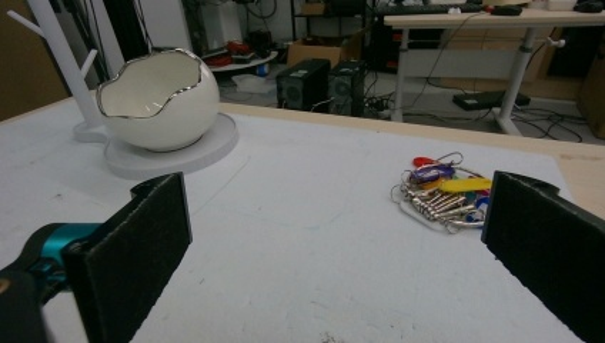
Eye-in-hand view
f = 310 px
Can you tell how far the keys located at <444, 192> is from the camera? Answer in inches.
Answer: Roughly 10.9 inches
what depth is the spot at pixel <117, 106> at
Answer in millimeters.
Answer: Roughly 375 millimeters
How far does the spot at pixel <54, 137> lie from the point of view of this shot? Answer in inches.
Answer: Roughly 18.1 inches
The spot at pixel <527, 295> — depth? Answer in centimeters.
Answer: Roughly 20.7 centimeters
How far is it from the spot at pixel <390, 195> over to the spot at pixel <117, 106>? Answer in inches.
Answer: Roughly 13.2 inches
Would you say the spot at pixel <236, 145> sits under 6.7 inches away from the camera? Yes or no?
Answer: No
